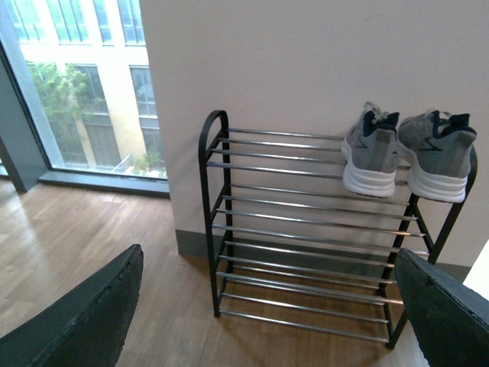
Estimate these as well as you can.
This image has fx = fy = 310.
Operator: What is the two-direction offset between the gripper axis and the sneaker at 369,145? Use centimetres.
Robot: right by 19.1cm, down by 11.6cm
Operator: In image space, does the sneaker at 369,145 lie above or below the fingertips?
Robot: above
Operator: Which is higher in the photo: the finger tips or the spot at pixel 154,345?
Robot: the finger tips
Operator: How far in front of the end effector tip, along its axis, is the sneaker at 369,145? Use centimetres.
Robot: ~38.0cm
